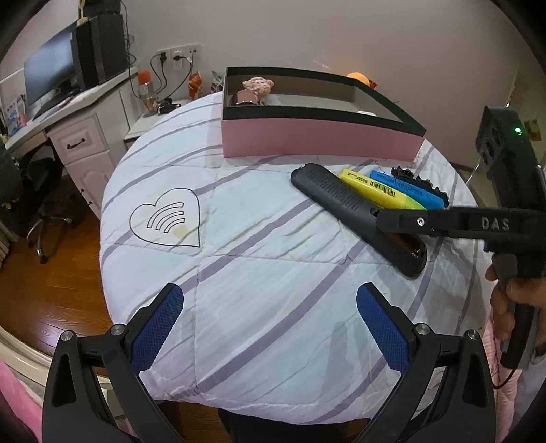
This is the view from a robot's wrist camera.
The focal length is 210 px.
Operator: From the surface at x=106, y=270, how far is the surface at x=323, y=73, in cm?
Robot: 47.9 cm
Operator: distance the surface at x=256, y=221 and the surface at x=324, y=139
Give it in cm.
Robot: 13.3 cm
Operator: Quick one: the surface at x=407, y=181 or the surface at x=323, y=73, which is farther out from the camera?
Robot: the surface at x=323, y=73
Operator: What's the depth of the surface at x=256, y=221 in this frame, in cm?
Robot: 16.5 cm
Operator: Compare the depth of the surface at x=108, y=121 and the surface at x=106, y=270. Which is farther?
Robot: the surface at x=108, y=121
